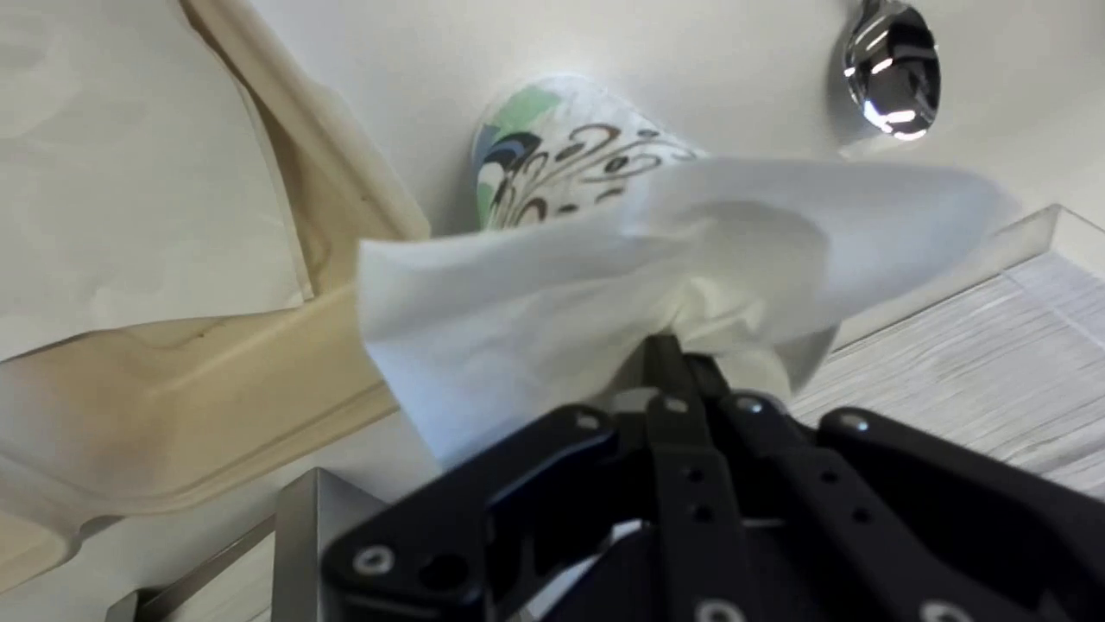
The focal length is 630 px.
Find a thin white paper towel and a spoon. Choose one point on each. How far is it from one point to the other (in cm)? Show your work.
Thin white paper towel: pixel (742, 251), depth: about 15.5 cm
Spoon: pixel (892, 63), depth: about 23.0 cm
Offset across the image: about 10.7 cm
Depth offset = 23.0 - 15.5 = 7.5 cm
Distance = sqrt(offset across the image^2 + depth offset^2) = sqrt(10.7^2 + 7.5^2) = 13.1 cm
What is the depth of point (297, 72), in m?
0.152
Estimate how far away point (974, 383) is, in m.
0.312
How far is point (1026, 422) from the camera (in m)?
0.289
